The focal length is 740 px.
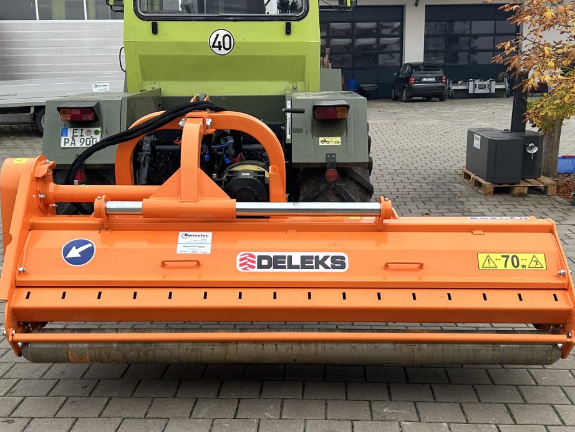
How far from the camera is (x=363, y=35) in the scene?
24883 millimetres

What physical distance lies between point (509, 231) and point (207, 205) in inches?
60.8

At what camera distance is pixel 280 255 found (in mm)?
3688

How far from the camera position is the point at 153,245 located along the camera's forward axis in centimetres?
375

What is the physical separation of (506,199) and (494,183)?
264 mm

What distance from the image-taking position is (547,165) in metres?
9.79

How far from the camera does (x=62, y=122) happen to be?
5.08 metres

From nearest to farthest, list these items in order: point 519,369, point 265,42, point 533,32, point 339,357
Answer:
1. point 339,357
2. point 519,369
3. point 265,42
4. point 533,32

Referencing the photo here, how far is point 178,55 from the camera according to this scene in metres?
5.86

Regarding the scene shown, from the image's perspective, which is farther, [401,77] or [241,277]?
[401,77]

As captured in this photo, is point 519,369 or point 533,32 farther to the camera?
point 533,32

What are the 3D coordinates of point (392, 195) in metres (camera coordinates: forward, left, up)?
(8.81, -1.25, 0.24)

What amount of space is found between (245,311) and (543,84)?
708 cm

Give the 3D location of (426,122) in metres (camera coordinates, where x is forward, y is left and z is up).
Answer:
(17.61, -3.27, 2.21)

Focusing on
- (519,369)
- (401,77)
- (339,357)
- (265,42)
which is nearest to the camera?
(339,357)

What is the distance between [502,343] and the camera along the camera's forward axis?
356 cm

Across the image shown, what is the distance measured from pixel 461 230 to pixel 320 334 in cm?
91

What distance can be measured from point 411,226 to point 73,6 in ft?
48.6

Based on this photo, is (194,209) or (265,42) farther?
(265,42)

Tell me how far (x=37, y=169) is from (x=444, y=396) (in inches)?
96.9

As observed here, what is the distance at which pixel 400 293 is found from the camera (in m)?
3.62

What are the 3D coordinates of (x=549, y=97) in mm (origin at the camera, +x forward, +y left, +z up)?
(8728, -3059, 1374)

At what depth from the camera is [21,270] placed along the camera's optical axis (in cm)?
365
